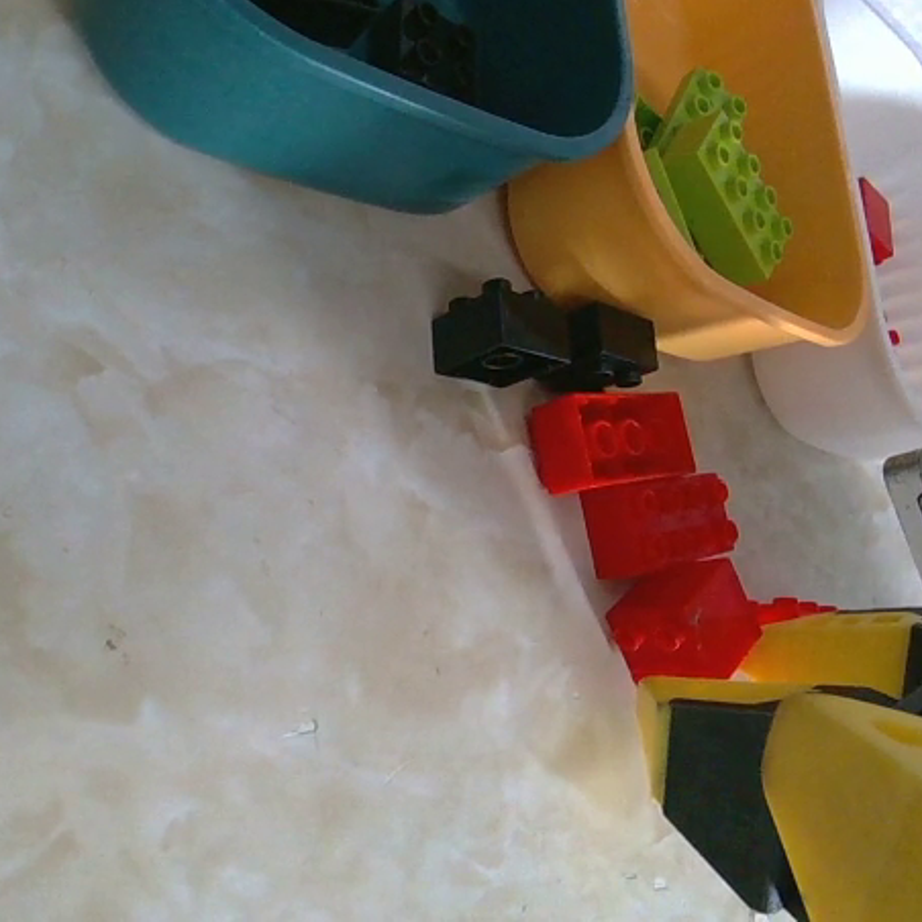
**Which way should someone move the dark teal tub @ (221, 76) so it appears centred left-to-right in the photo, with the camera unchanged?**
Right.

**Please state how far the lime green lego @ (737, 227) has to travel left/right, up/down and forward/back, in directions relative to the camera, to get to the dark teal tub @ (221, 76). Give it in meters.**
Left: 0.18 meters / up: 0.00 meters / back: 0.13 meters.

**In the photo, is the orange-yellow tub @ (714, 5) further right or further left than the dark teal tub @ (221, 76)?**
Right.

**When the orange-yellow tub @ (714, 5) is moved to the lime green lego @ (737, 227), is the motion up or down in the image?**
Down.

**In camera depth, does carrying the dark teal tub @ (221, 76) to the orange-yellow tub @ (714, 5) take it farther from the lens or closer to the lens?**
Farther.

